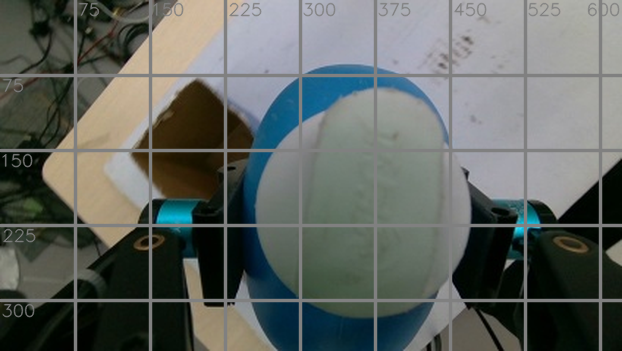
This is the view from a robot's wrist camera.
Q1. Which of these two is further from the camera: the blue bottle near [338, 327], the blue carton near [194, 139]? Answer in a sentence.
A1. The farther one is the blue carton.

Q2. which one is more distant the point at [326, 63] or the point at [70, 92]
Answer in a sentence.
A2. It would be the point at [70, 92].

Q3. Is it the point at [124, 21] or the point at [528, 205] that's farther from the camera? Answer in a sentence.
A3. It would be the point at [124, 21].

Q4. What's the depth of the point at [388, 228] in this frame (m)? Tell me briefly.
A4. Looks like 0.061 meters.

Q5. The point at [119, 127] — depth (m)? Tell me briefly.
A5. Depth: 0.496 meters.

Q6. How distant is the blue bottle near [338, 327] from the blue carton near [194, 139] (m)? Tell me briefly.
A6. About 0.340 meters.

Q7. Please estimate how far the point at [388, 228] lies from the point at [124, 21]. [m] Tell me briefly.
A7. About 1.482 meters apart.

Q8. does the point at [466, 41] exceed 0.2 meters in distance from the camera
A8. yes

